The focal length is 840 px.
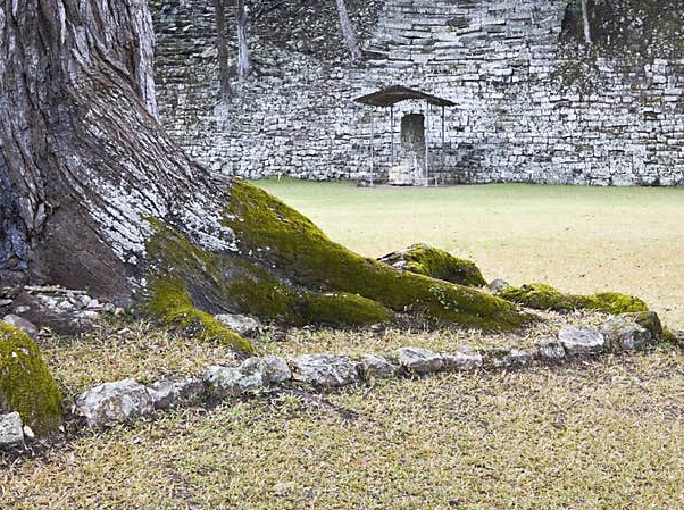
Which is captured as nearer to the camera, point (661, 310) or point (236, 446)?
point (236, 446)

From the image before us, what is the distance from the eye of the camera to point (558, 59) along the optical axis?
22.3 m

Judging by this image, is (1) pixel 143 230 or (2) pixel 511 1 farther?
(2) pixel 511 1

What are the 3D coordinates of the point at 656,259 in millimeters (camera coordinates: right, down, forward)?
(3162, 45, 8328)

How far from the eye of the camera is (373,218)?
43.1 ft

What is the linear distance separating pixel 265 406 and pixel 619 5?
22.5 meters

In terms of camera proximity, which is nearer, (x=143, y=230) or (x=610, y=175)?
(x=143, y=230)

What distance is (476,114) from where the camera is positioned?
21824 millimetres

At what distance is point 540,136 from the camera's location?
21.3 m

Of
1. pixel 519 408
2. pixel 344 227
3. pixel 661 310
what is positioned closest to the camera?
pixel 519 408

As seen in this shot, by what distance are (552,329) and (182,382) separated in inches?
93.4

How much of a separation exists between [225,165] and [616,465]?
2065cm

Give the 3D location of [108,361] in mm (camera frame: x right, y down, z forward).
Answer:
(-1040, 478, 3834)

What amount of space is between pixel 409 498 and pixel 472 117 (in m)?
19.7

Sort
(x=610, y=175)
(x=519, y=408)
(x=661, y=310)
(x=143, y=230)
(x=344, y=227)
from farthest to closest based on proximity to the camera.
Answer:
(x=610, y=175)
(x=344, y=227)
(x=661, y=310)
(x=143, y=230)
(x=519, y=408)

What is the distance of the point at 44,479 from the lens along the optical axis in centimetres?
292

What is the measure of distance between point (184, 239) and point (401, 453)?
2010 mm

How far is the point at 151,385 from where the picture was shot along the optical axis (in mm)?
3613

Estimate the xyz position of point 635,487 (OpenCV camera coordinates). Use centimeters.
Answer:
(104, 83, 292)

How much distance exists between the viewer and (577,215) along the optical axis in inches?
521

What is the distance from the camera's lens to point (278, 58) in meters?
24.4

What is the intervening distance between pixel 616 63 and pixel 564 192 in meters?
5.45

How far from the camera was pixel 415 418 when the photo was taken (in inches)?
142
